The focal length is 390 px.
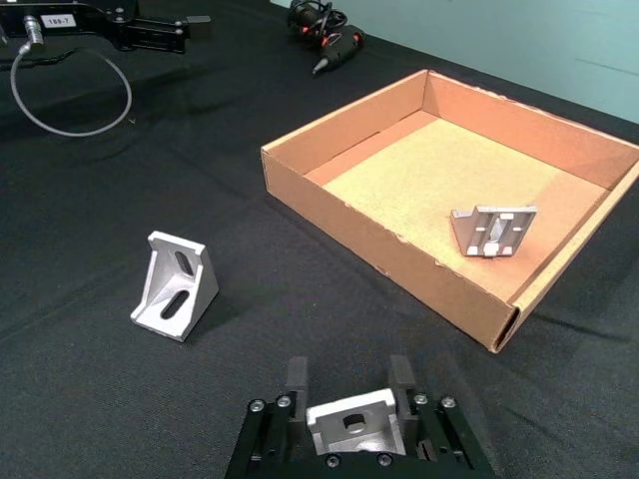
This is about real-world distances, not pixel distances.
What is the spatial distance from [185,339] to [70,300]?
3.23 inches

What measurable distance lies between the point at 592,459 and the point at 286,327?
158mm

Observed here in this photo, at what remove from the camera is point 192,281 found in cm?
23.8

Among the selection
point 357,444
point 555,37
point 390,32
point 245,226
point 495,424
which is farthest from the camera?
point 390,32

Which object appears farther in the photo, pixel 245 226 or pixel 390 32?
pixel 390 32

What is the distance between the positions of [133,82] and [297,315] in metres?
0.378

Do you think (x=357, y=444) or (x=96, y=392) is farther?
(x=96, y=392)

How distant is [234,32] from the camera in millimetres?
579

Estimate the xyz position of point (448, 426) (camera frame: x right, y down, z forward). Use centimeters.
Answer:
(4.3, 6.1, 12.9)

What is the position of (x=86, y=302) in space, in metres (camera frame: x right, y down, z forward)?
(-0.142, 0.038, 0.238)

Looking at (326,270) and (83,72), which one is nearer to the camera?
(326,270)

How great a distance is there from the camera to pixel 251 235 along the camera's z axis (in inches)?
10.92

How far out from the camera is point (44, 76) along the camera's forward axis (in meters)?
0.460

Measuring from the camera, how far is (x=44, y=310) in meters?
0.234

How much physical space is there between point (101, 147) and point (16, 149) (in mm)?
77

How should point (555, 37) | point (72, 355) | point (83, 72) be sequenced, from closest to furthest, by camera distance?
point (72, 355) < point (83, 72) < point (555, 37)

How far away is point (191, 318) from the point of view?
218 millimetres

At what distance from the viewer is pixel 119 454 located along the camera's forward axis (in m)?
0.178

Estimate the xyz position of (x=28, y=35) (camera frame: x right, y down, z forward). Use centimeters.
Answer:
(-20.9, -14.8, 28.1)

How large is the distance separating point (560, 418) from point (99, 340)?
0.244 metres

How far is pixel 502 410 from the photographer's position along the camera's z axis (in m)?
0.191

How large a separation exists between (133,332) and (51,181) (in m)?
0.184

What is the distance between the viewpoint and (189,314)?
0.218 m
